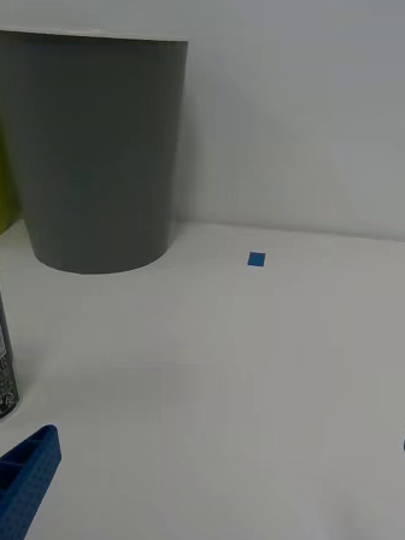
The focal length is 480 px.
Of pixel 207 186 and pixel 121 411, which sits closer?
pixel 121 411

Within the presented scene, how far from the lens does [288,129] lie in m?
0.600

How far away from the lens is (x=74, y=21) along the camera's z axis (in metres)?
0.577

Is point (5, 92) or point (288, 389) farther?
point (5, 92)

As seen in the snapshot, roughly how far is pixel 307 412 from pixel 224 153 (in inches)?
15.37

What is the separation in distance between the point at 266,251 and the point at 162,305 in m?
0.185

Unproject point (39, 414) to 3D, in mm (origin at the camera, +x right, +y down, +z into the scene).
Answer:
(-112, 99, 324)

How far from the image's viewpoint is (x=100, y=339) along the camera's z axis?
1.341 ft

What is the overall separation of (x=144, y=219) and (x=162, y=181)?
0.148ft

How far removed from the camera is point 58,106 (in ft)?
1.406

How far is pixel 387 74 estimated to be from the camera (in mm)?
555

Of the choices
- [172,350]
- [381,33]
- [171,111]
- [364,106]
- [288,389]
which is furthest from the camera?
[364,106]

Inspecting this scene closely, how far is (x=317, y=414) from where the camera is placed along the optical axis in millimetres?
332

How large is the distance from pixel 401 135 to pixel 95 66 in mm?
379

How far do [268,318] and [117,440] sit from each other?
196mm

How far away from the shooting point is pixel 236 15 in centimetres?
54.9

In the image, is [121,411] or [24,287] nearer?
[121,411]

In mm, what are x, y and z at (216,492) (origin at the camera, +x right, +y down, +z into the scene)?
(8, 130, 269)

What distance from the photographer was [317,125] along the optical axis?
0.592 m

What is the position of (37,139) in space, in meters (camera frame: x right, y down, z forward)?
(-0.150, -0.119, 0.450)

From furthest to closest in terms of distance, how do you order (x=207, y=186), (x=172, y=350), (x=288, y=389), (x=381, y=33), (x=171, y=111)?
1. (x=207, y=186)
2. (x=381, y=33)
3. (x=171, y=111)
4. (x=172, y=350)
5. (x=288, y=389)

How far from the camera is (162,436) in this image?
1.011 feet

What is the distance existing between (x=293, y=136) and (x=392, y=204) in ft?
0.529
